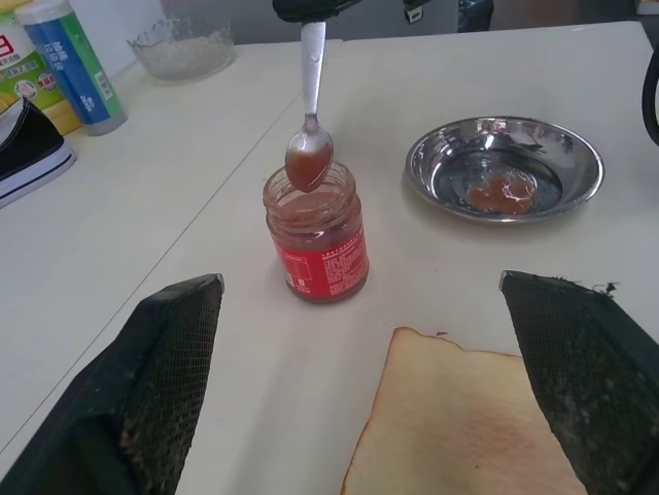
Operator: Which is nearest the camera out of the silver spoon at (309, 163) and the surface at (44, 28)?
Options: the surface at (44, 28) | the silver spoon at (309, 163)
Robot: the silver spoon at (309, 163)
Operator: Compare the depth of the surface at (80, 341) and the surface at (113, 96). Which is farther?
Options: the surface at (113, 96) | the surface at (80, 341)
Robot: the surface at (113, 96)
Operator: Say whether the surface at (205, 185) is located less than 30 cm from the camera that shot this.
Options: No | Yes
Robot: No
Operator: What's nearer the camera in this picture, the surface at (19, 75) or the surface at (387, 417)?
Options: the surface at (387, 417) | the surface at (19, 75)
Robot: the surface at (387, 417)
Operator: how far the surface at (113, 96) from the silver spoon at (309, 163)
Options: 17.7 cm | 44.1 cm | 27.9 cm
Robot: 44.1 cm
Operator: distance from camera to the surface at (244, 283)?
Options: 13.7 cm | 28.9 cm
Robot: 28.9 cm
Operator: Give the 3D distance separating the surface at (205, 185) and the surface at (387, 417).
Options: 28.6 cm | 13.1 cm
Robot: 28.6 cm
